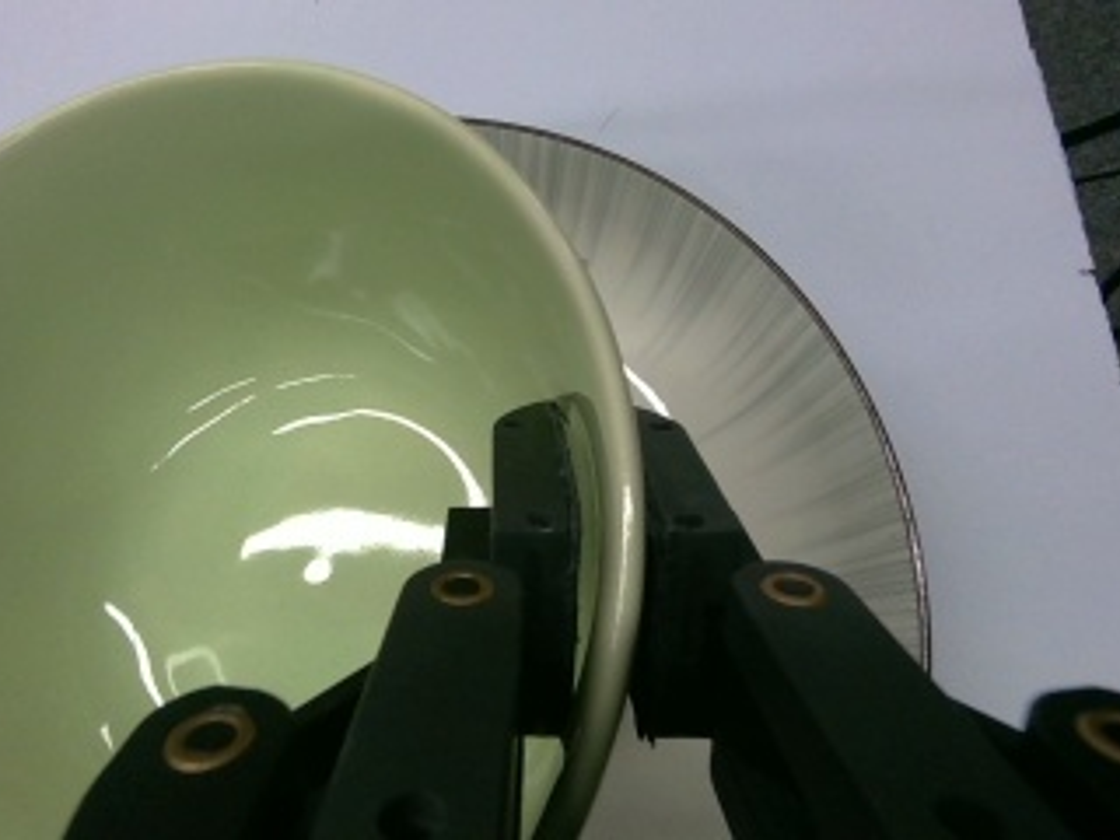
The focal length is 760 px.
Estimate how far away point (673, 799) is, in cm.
12.6
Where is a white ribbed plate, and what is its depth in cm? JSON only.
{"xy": [757, 390], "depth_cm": 12.9}
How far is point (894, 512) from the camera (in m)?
0.11
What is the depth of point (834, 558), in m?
0.12
